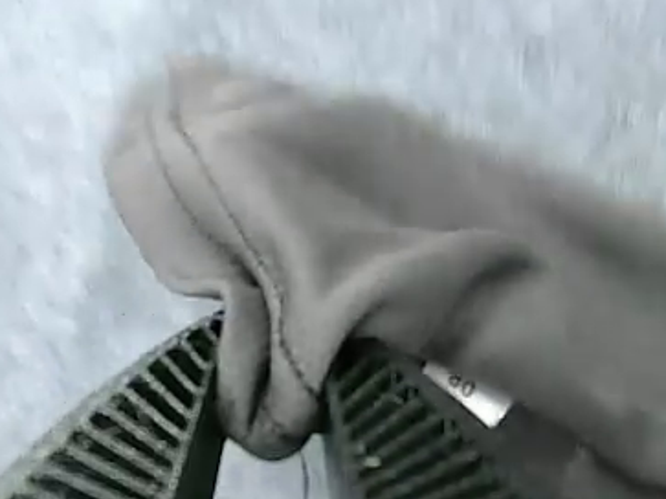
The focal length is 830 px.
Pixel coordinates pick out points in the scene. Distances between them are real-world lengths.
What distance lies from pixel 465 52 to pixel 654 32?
0.083 metres

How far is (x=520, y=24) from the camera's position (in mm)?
352

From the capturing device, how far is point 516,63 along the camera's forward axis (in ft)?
1.143

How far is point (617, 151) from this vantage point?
0.344 meters

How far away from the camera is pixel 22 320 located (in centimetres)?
30.7

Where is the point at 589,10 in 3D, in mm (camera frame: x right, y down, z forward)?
(110, -103, 357)

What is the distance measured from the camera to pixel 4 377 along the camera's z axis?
0.989ft

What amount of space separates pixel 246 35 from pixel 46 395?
16.0cm

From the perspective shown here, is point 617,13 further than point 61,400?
Yes

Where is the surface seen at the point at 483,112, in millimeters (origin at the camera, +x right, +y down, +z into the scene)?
(62, -56, 342)

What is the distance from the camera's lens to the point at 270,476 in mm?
303

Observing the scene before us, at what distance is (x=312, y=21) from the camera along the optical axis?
13.53 inches

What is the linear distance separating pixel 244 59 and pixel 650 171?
0.563ft

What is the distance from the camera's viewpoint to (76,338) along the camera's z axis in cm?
30.7

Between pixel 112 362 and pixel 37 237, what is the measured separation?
0.184 feet

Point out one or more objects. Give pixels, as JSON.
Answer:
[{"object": "olive shirt", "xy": [514, 290]}]
